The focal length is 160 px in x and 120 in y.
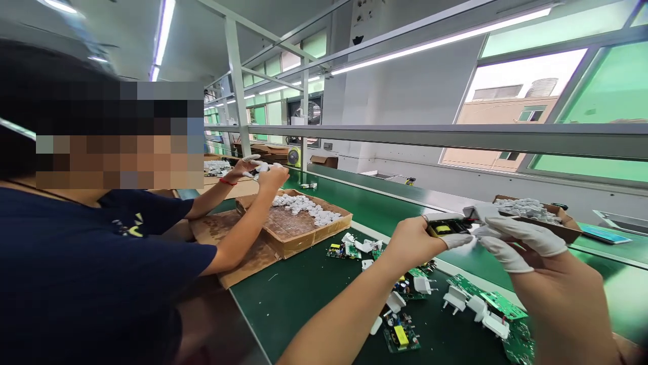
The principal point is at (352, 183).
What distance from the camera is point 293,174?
1.838m

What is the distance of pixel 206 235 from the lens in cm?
47.8

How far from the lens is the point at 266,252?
1.382 ft

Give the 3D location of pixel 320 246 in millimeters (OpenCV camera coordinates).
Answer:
(-92, 242, 457)

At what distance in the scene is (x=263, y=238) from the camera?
472 millimetres

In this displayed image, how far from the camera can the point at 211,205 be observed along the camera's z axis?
0.548 metres

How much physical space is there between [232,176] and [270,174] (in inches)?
7.36

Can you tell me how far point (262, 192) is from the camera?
0.415 meters

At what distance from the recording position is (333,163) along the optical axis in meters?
2.905

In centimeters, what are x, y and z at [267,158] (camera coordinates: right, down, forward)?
(-102.9, -38.4, 193.3)

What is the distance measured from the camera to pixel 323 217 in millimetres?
587

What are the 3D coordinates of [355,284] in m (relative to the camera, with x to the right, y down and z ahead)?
(0.004, 0.161, 0.189)

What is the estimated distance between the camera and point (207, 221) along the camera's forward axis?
0.562 metres
